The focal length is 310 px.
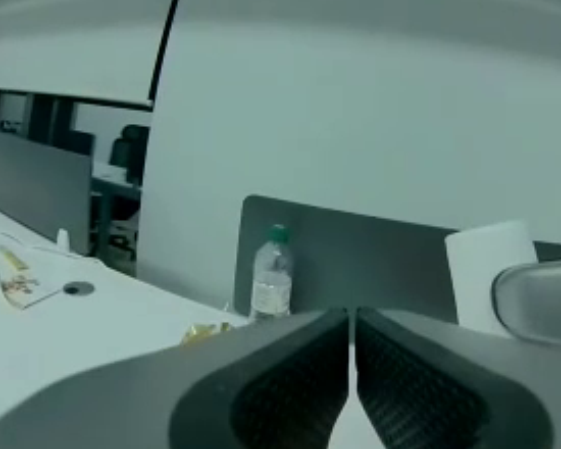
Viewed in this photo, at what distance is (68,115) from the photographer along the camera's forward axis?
1.40m

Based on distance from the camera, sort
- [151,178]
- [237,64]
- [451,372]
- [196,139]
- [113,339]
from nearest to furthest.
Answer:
1. [451,372]
2. [113,339]
3. [237,64]
4. [196,139]
5. [151,178]

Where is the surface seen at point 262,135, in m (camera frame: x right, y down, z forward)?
(-0.054, -0.236, 0.817)

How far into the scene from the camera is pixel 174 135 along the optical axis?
91.7 cm

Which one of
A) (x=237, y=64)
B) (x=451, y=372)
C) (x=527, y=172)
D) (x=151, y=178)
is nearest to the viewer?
(x=451, y=372)

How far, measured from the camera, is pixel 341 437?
1.217ft

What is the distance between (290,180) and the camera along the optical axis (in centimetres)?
81.0

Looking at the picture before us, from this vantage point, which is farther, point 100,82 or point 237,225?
point 100,82

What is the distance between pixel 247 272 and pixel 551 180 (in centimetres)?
74.2

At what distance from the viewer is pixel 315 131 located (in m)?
0.76

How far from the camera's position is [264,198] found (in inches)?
21.58

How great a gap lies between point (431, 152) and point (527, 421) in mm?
737

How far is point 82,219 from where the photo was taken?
2.374 ft

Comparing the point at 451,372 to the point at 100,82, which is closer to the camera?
the point at 451,372

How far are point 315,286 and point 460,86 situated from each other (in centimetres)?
58.1

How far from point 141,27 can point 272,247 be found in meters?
0.94

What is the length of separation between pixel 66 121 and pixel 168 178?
93.4cm

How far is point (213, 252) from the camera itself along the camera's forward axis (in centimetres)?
93.1

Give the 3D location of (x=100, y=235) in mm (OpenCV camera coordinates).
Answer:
(-1124, 101, 1913)

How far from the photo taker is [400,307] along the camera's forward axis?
1.685 feet

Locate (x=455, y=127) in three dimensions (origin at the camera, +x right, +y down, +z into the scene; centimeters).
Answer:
(42.2, -22.5, 64.0)

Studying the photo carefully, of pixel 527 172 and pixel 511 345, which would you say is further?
pixel 527 172

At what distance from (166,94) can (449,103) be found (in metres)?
0.83
